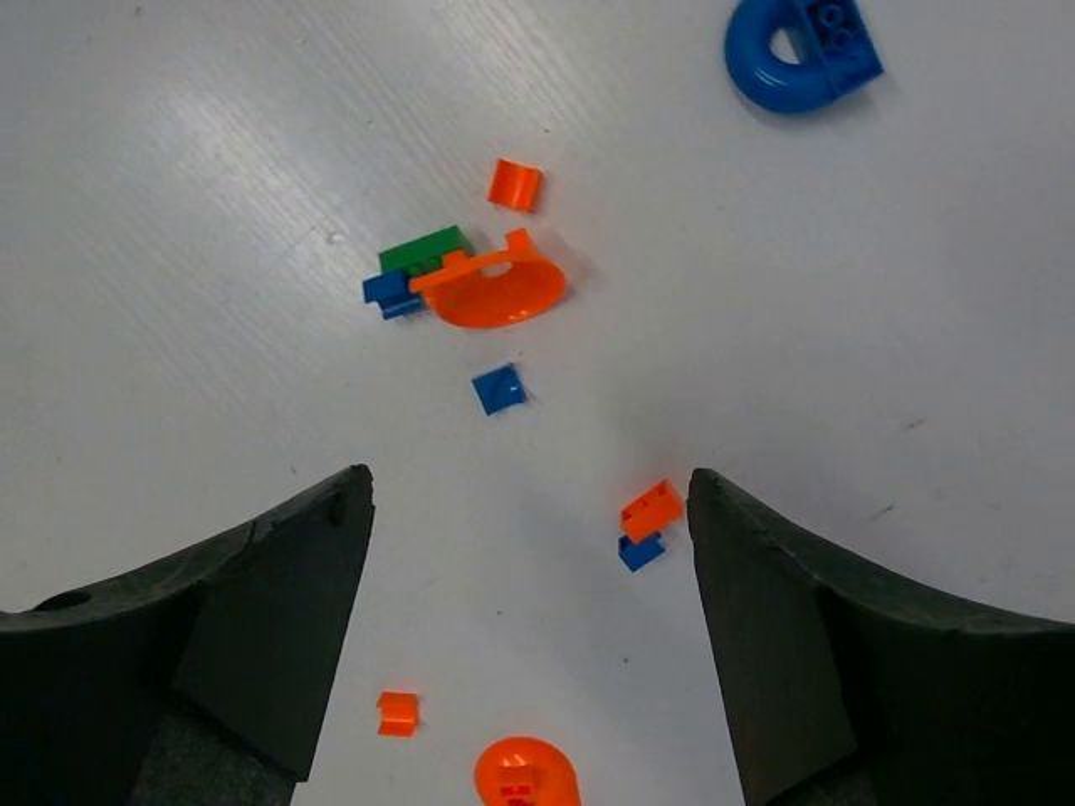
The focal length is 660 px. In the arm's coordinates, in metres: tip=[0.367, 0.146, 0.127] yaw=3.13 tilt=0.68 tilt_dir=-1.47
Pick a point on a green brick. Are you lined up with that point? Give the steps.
Green brick: at (420, 256)
Where the gripper would land, going straight down: (564, 388)
Error right in the picture ≈ -0.051 m
Error up in the picture ≈ 0.051 m
Picture right, in the arm's axes = (cos(yaw), sin(yaw)) = (cos(3.13), sin(3.13)) = (-1.000, 0.012)
Picture up, in the arm's axes = (-sin(yaw), cos(yaw)) = (-0.012, -1.000)
Move = error right * picture right + error up * picture up = -0.051 * (-1.000, 0.012) + 0.051 * (-0.012, -1.000) = (0.050, -0.052) m
New position = tip + move = (0.367, 0.146) + (0.050, -0.052) = (0.417, 0.094) m
Length of the move = sqrt(0.050^2 + (-0.052)^2) = 0.072 m
Lined up (within 0.02 m)? 0.072 >= 0.02, so no
